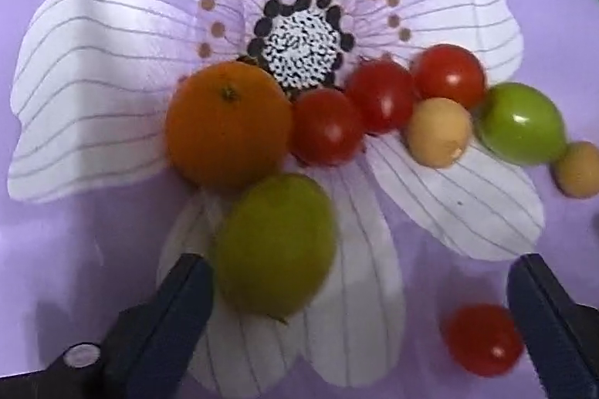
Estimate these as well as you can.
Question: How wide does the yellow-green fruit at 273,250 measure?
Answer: 1.3in

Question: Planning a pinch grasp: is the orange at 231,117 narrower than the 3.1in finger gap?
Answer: Yes

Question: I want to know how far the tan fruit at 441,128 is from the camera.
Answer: 7.0in

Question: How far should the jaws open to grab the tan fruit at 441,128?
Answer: 1.0in

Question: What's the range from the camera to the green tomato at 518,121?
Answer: 7.4in

